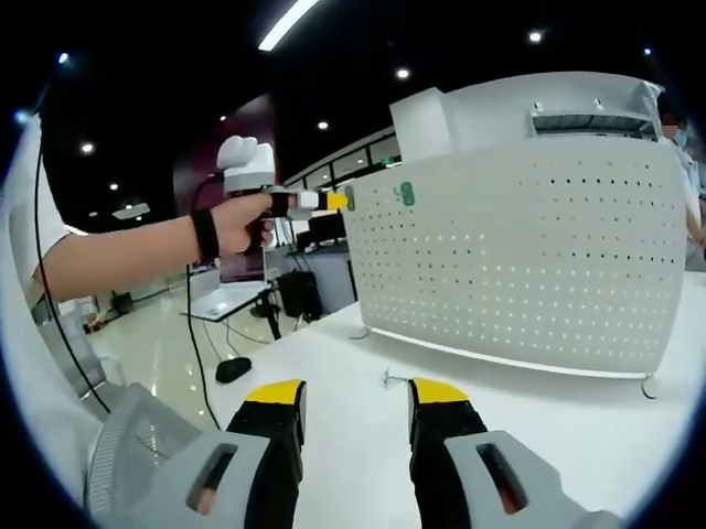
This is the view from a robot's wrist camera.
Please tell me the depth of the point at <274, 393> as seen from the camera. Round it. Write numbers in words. nine centimetres
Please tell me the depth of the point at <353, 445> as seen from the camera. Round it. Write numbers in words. twenty-five centimetres
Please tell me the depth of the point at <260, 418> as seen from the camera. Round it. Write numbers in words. seven centimetres
